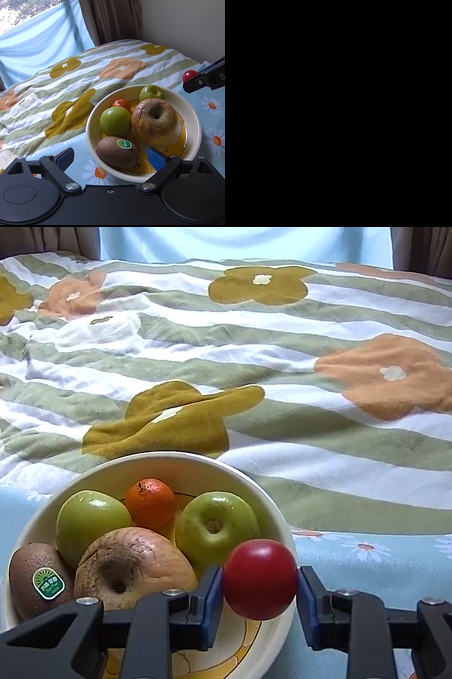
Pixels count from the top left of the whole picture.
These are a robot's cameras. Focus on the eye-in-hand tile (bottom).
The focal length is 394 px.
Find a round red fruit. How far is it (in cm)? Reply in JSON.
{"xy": [259, 576], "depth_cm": 13.1}
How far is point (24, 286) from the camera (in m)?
1.019
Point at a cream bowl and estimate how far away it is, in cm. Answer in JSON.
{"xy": [278, 516], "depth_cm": 24.2}
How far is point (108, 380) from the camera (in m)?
0.726
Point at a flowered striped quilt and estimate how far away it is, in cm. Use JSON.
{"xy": [304, 369], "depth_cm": 69.5}
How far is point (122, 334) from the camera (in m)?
0.824
